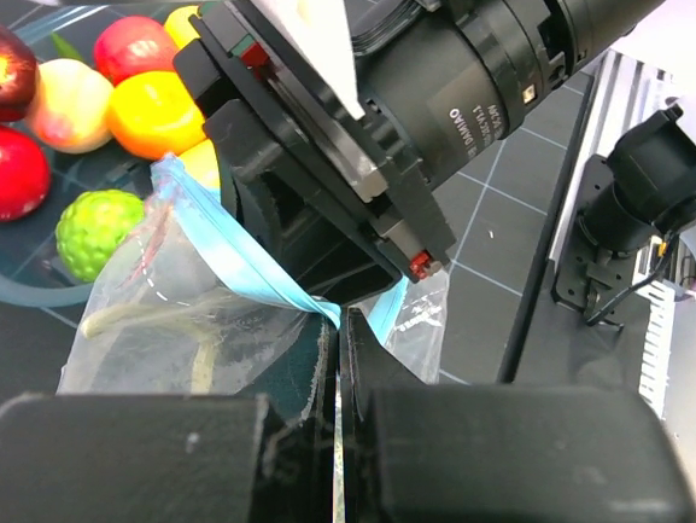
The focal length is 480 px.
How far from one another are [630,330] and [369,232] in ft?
1.291

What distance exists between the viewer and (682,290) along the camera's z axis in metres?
0.463

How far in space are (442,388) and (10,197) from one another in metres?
0.439

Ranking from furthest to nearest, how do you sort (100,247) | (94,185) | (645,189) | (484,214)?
1. (484,214)
2. (94,185)
3. (645,189)
4. (100,247)

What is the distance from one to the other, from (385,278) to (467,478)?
149 mm

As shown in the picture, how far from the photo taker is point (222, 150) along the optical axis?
0.107m

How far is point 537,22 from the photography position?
4.87 inches

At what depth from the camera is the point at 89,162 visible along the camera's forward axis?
0.441 m

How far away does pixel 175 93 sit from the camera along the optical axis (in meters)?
0.405

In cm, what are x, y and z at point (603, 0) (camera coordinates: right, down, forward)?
(6.9, -7.0, 12.5)

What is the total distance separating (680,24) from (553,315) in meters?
0.434

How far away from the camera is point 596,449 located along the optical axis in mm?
32

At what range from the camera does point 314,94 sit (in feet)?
0.339

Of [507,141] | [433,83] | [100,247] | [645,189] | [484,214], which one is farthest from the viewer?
[507,141]

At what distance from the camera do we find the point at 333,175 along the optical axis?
117mm

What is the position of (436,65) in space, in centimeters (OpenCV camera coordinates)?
(2.3, -5.2, 12.4)

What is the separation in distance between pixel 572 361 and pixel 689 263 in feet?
0.613

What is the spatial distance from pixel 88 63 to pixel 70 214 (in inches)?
9.03

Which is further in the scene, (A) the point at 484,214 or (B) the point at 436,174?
(A) the point at 484,214

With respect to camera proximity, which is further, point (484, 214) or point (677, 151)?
point (484, 214)

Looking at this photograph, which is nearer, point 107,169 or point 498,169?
point 107,169

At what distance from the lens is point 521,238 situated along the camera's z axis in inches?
18.56

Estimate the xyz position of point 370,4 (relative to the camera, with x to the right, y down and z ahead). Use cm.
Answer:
(3.0, -33.6, 61.2)
